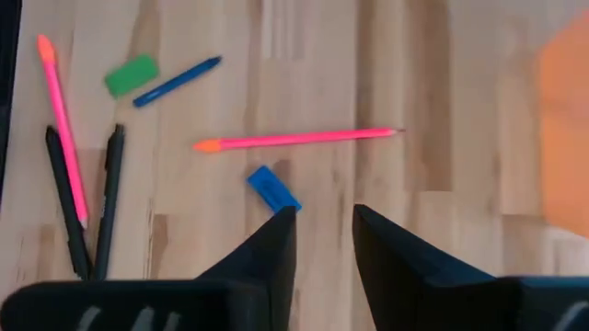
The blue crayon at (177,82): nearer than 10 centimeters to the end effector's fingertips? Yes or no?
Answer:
no
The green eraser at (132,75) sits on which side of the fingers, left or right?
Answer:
left
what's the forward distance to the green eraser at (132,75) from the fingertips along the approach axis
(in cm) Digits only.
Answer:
18.6
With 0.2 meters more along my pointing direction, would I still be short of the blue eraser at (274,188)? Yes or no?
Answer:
no
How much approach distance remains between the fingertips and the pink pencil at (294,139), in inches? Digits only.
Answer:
6.3
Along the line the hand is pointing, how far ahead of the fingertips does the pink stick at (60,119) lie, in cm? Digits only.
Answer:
16.8
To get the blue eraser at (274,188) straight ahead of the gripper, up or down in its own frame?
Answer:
down
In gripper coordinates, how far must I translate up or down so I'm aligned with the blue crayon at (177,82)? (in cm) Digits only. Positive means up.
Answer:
3.2
